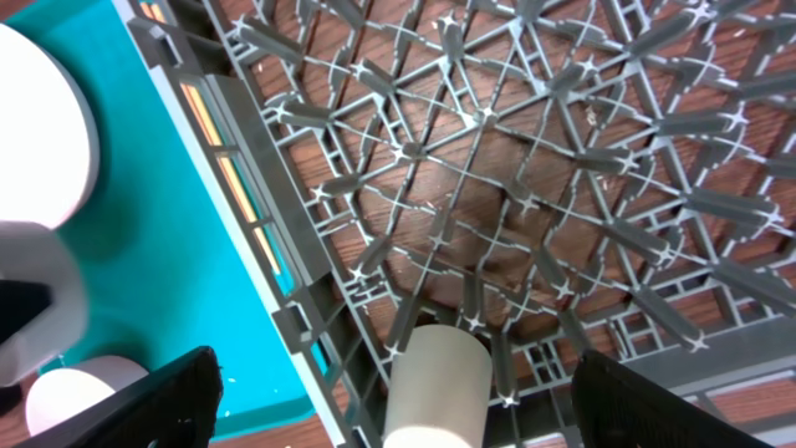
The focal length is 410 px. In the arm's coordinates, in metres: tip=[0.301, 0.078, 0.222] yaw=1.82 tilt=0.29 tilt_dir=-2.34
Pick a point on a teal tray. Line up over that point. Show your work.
Teal tray: at (172, 296)
Going straight down, the gripper lands at: (434, 237)
Error right in the picture: about -0.247 m
Error up in the picture: about -0.087 m
Picture right, in the arm's axes = (cos(yaw), sin(yaw)) = (cos(1.82), sin(1.82)) = (-0.247, 0.969)
Picture up, in the arm's axes = (-sin(yaw), cos(yaw)) = (-0.969, -0.247)
Move = error right * picture right + error up * picture up = -0.247 * (-0.247, 0.969) + (-0.087) * (-0.969, -0.247) = (0.145, -0.218) m
New position = tip + move = (0.301, 0.078) + (0.145, -0.218) = (0.446, -0.140) m
Length of the move = sqrt(0.145^2 + (-0.218)^2) = 0.262 m
Already lined up (within 0.02 m)? 0.262 >= 0.02, so no
